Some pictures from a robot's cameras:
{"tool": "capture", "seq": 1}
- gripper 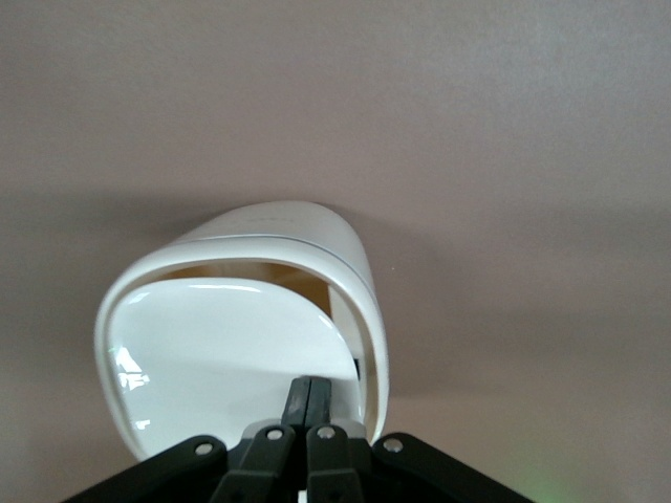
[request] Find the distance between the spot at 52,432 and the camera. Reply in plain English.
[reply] The camera depth at the spot at 52,432 is 35.3 cm.
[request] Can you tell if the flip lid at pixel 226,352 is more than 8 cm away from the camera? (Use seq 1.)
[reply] Yes.
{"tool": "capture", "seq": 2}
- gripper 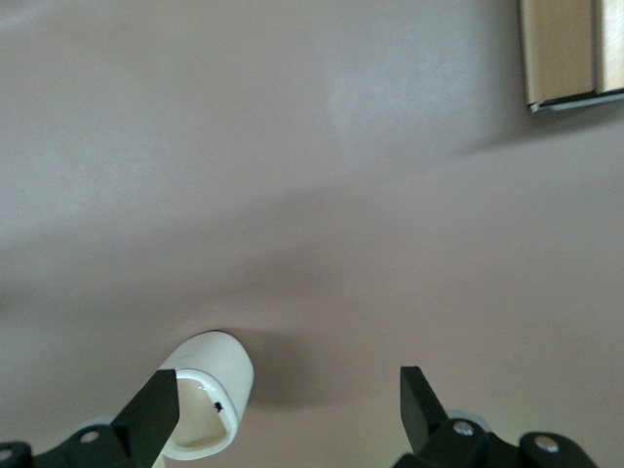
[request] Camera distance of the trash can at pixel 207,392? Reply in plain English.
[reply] Looking through the camera, the trash can at pixel 207,392 is about 48.4 cm away.
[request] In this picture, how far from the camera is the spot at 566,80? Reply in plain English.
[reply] From the viewpoint of this photo, the spot at 566,80 is 40.2 cm away.
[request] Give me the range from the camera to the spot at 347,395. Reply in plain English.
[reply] In this image, the depth of the spot at 347,395 is roughly 62.2 cm.
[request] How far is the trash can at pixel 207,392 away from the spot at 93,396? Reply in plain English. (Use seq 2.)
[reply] The Euclidean distance from the trash can at pixel 207,392 to the spot at 93,396 measures 32.4 cm.
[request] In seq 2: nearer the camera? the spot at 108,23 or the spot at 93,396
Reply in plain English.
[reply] Between the spot at 93,396 and the spot at 108,23, the nearer to the camera turns out to be the spot at 108,23.
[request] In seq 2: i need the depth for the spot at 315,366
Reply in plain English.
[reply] From where the picture was taken, the spot at 315,366 is about 61.3 cm away.
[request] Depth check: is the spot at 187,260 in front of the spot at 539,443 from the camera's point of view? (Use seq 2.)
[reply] No.
